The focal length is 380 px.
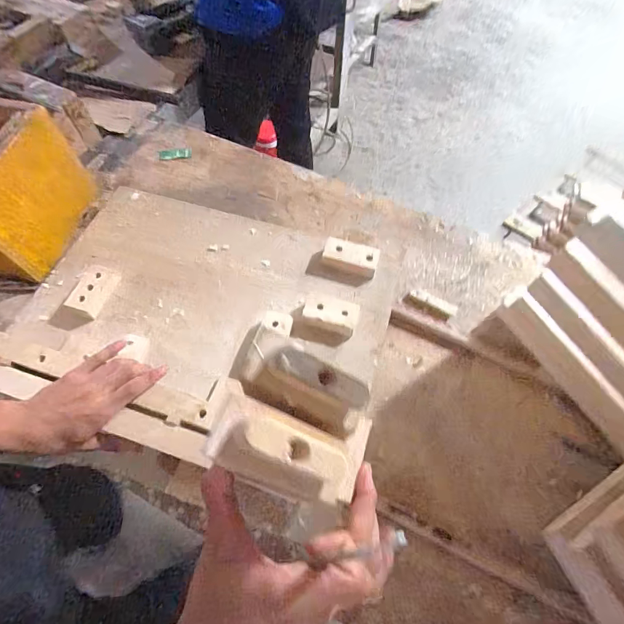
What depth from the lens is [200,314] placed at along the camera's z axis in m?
0.55

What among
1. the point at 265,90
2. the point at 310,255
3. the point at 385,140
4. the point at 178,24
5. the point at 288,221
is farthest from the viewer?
the point at 385,140

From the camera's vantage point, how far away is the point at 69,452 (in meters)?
0.41

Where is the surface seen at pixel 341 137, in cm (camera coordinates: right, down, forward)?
(15.7, -91.6, 200.0)

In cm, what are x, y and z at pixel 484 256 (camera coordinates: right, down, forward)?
(29.5, -9.5, 65.4)

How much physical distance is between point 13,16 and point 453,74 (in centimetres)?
222.5

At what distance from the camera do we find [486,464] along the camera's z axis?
496 mm

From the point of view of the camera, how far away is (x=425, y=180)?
1848 mm

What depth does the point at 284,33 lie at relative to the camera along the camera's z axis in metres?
1.00

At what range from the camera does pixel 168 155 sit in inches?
29.88

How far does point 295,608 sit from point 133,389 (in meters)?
0.30

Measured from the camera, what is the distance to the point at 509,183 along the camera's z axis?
70.38 inches

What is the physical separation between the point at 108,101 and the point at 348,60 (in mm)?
1433

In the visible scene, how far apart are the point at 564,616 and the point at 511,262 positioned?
0.47 metres

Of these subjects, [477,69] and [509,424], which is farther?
[477,69]

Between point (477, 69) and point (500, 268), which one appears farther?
point (477, 69)

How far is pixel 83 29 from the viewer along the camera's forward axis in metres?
0.96

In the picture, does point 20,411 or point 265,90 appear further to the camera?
point 265,90

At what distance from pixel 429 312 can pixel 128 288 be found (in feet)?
1.50

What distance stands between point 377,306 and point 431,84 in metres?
2.29

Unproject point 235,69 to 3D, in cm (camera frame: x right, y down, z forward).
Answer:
(-22.1, -70.0, 110.0)

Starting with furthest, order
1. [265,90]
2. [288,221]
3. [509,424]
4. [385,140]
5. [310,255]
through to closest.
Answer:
[385,140], [265,90], [288,221], [310,255], [509,424]

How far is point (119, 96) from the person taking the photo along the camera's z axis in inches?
34.09
